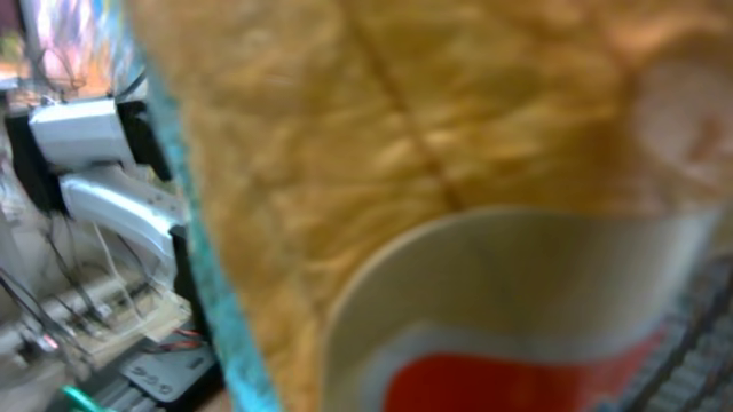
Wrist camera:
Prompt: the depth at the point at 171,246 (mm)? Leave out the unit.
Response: 349

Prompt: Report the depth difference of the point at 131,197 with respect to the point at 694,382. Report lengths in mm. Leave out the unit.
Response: 78

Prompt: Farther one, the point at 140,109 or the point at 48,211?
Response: point at 48,211

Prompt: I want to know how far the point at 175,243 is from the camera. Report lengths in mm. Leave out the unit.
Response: 346

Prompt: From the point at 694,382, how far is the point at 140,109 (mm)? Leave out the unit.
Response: 520

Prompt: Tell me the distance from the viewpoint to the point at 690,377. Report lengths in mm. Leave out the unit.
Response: 317

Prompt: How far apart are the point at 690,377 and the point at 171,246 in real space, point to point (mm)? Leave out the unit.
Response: 476

